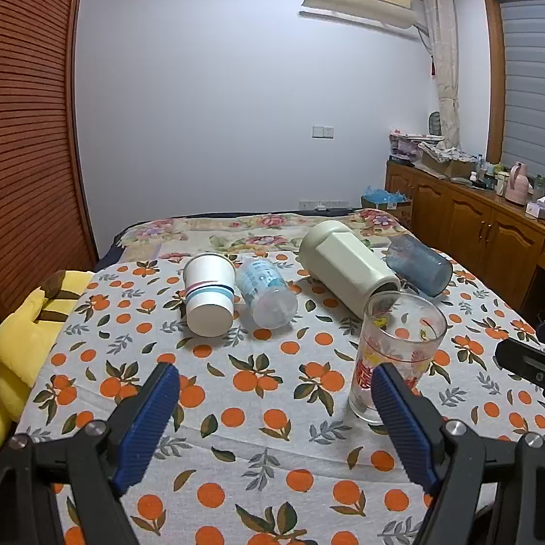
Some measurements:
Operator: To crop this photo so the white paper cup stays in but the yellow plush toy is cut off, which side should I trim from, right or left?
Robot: left
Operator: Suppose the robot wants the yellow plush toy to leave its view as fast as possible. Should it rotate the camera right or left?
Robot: right
